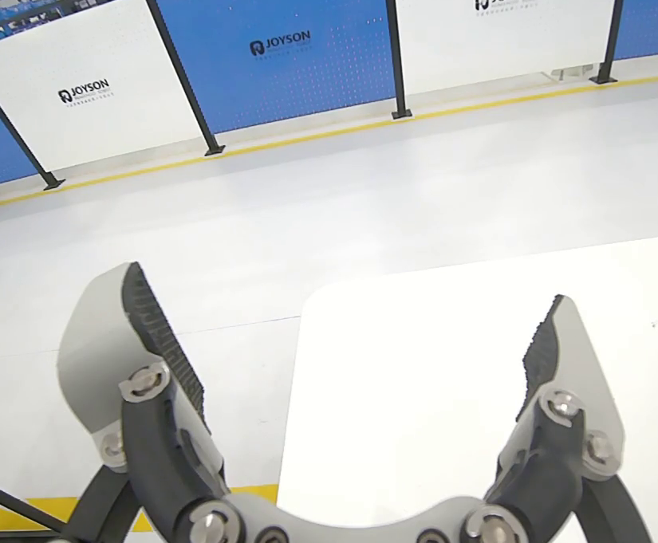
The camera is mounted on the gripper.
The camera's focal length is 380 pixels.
The point at 531,1 has a depth from the camera of 2.29 m.
The camera sees the point at 135,407 at a depth of 0.09 m.
The Euclidean distance from the point at 135,407 to the point at 320,193 measures 2.10 m.
From the camera's viewpoint, the farther of the point at 640,402 and the point at 9,132 is the point at 9,132.
Comparing the point at 66,308 with the point at 556,289, the object at greater depth is the point at 66,308.
